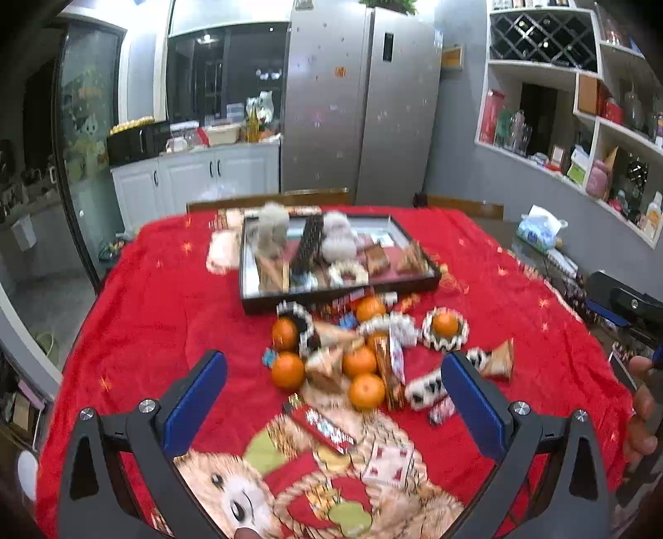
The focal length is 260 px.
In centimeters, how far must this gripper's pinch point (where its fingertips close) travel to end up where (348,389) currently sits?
15.4

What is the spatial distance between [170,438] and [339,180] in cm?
148.9

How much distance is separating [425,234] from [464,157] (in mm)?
990

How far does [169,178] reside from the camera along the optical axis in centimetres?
142.2

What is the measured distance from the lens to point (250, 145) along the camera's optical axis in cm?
147.8

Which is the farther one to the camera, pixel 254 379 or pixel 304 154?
pixel 304 154

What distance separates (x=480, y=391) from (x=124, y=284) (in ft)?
1.645

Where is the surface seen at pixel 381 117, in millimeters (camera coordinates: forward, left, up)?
(1214, -271, 901)

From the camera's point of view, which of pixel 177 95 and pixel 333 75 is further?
pixel 177 95

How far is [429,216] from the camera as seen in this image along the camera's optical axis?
67.2 centimetres

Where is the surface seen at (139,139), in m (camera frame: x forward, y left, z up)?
(1.181, 1.346, 0.964)

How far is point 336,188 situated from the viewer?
4.704 ft

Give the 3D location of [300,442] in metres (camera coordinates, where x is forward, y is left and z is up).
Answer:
(0.209, 0.032, -0.159)

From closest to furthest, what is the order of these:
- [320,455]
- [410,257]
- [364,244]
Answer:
[320,455] → [410,257] → [364,244]

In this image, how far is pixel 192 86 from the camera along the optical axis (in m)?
1.389

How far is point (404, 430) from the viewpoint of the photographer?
22.3 cm

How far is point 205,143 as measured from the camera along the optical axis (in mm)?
1476

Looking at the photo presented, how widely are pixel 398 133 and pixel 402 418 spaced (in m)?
1.482

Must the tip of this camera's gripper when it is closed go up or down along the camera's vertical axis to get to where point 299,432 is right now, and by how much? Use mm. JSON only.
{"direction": "down", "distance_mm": 117}

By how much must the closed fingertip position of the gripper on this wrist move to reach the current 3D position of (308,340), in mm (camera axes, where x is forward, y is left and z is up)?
(139, 27, -33)

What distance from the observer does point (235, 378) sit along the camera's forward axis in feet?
0.846

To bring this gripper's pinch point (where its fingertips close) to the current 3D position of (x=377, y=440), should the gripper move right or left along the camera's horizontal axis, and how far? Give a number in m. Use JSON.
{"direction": "right", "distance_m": 0.045}

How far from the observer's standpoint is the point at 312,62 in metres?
0.953

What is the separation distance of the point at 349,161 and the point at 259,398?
1.374 meters

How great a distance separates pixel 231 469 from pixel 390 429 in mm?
164

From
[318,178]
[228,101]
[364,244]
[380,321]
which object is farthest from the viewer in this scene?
[228,101]

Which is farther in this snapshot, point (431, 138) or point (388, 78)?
point (431, 138)
